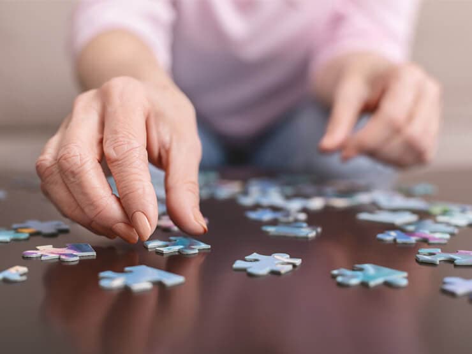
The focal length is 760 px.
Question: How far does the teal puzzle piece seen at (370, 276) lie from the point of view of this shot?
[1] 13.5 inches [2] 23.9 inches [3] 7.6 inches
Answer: [1] 13.5 inches

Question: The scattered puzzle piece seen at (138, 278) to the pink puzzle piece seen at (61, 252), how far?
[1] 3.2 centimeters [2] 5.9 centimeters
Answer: [2] 5.9 centimeters

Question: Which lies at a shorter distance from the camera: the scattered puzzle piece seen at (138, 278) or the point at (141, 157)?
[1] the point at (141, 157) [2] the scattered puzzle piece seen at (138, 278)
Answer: [2] the scattered puzzle piece seen at (138, 278)

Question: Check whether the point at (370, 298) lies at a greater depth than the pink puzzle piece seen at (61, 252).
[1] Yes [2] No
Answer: [2] No

